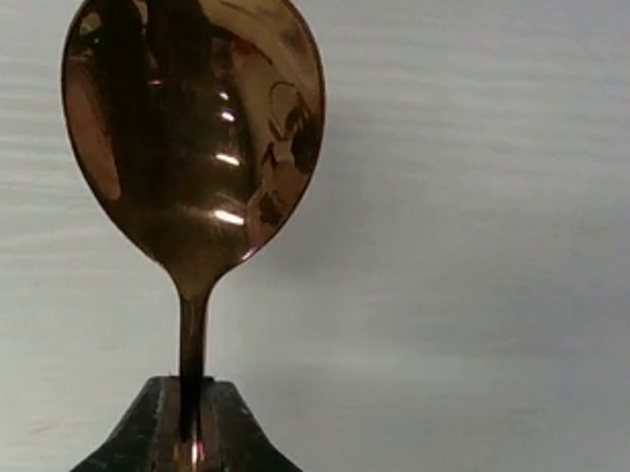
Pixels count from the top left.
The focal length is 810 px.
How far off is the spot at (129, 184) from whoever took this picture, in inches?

around 4.7 inches

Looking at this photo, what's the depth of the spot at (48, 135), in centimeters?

around 17.7 centimeters

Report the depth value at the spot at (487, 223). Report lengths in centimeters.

around 19.1 centimeters

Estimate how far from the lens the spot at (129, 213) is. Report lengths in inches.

around 4.8 inches

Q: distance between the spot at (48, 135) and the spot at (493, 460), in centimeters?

around 13.2 centimeters

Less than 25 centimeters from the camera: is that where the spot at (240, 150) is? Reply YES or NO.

YES

